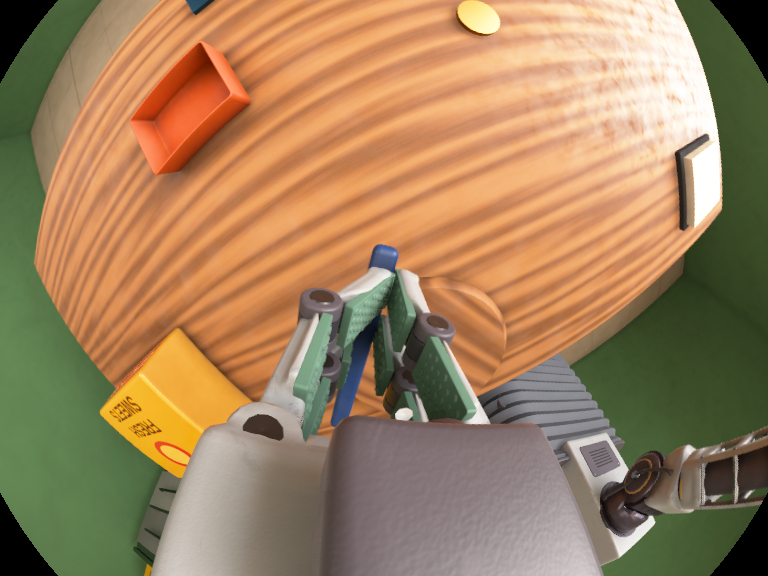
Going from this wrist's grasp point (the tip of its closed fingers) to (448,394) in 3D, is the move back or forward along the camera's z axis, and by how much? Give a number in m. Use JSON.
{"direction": "back", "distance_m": 0.063}

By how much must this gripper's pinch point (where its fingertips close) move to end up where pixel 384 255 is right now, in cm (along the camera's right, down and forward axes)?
(0.7, -3.4, -0.2)

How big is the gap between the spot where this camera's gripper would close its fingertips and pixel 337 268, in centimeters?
23.2

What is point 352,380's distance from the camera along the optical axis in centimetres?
17.0

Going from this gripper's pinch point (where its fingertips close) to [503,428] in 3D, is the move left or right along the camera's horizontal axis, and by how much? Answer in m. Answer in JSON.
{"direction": "right", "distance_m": 0.023}

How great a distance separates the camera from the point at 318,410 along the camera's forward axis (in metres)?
0.083

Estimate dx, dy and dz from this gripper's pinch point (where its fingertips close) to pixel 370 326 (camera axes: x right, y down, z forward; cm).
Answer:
(-0.1, 0.5, 1.6)

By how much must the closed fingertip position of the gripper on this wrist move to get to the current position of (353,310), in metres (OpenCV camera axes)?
(-0.004, -0.009, -0.041)

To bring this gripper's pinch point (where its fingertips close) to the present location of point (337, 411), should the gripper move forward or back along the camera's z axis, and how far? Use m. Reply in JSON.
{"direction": "forward", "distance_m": 0.051}

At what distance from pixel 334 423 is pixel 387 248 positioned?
0.151 meters

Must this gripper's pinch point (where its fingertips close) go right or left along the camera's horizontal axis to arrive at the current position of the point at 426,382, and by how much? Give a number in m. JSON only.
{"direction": "right", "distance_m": 0.021}

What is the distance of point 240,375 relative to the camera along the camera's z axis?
444 millimetres

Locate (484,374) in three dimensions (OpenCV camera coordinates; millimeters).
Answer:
(184, 158, 438)

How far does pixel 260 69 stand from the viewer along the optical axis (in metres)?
0.225

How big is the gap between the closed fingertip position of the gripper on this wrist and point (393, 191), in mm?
226

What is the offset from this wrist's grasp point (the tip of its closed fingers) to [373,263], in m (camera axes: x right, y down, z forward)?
(0.001, -0.030, 0.000)

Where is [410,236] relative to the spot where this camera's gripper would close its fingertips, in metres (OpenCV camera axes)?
(0.042, -0.085, 0.205)

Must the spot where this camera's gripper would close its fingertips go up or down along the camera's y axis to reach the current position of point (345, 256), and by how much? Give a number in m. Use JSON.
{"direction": "up", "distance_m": 0.059}
